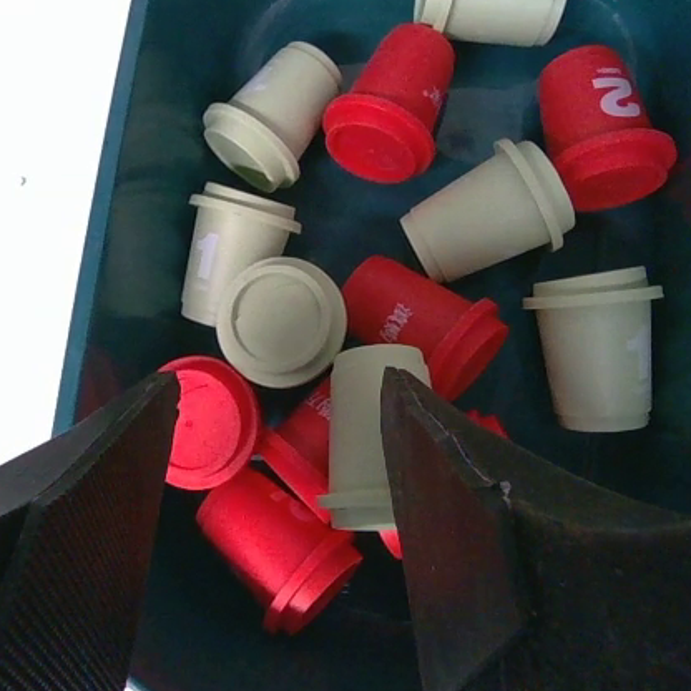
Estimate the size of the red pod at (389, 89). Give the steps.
Physical size ~ 5.0 cm
Endpoints: (369, 180), (404, 24)
Size in the image = sqrt((404 - 369)**2 + (180 - 24)**2) = 160 px
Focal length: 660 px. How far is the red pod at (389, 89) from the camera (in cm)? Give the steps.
Distance from the camera = focal length * physical size / size in the image = 660 * 5.0 / 160 = 20.6 cm
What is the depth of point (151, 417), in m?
0.128
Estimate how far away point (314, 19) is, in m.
0.236
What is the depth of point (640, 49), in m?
0.206
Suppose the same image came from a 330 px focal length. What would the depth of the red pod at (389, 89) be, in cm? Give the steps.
Distance from the camera = focal length * physical size / size in the image = 330 * 5.0 / 160 = 10.3 cm
